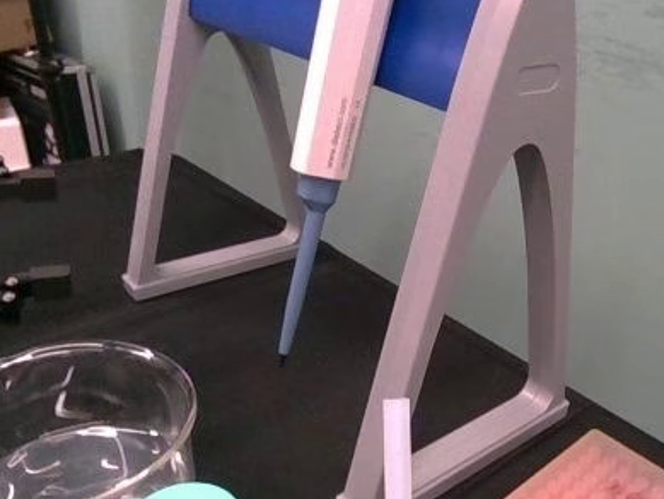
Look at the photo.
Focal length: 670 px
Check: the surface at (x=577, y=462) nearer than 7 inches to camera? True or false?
false
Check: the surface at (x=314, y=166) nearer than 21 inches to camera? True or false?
true
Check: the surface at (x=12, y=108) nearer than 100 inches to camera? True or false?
true
